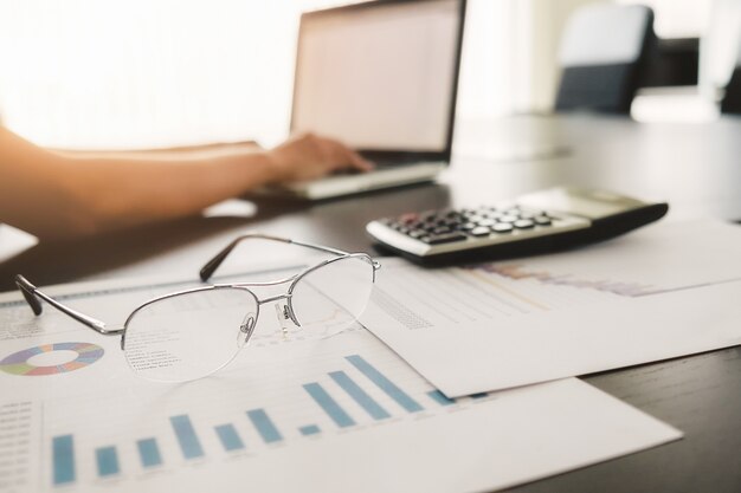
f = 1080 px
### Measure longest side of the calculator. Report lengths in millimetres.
Approximately 167 millimeters.

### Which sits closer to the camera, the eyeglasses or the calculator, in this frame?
The eyeglasses.

